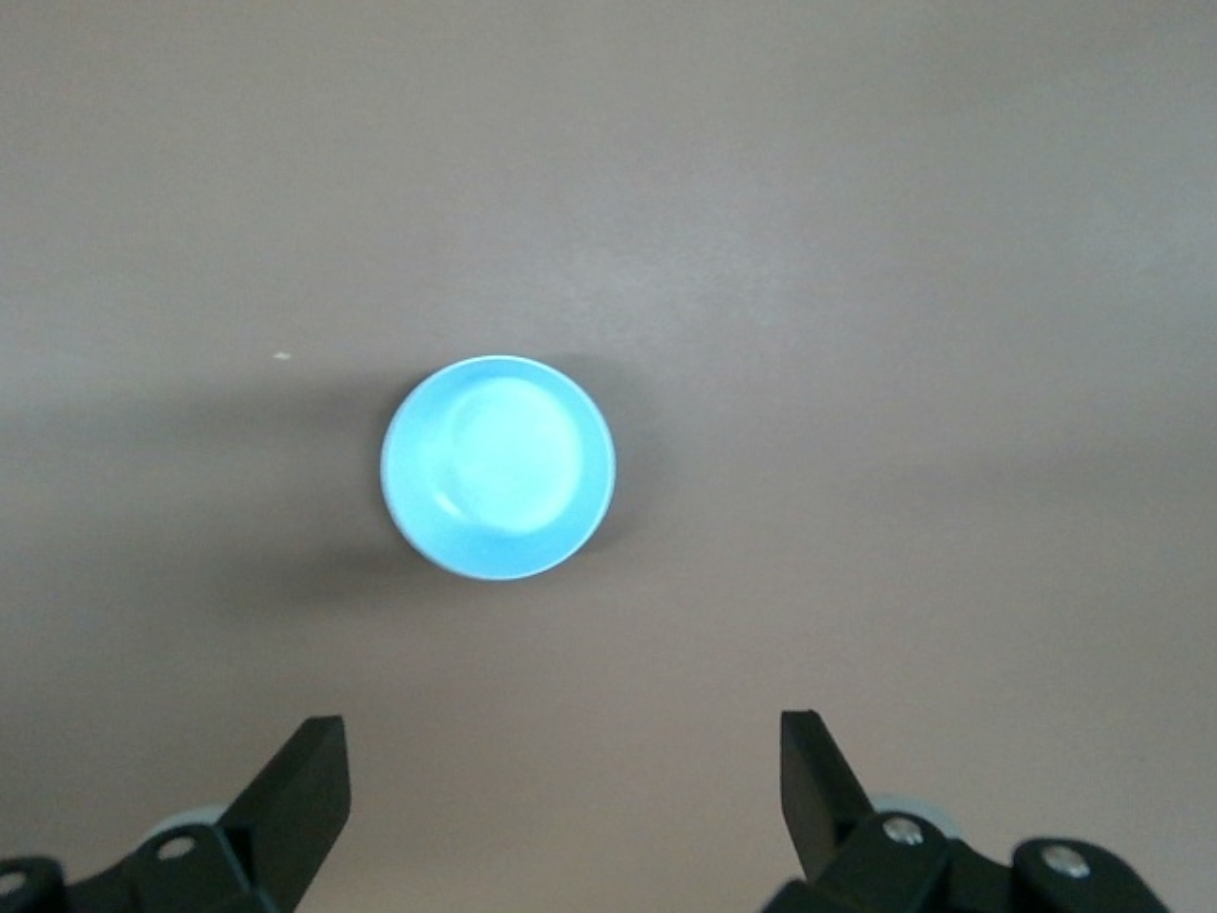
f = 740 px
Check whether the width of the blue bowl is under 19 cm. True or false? True.
